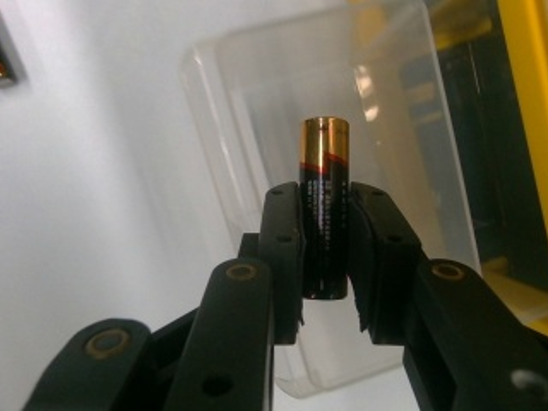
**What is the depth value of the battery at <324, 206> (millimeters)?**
99

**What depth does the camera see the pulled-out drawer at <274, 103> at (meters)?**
0.214

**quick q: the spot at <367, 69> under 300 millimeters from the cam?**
Yes.

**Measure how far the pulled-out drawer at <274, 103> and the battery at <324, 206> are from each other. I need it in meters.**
0.130

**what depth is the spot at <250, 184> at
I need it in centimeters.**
21.8

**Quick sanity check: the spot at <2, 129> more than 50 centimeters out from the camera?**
No.

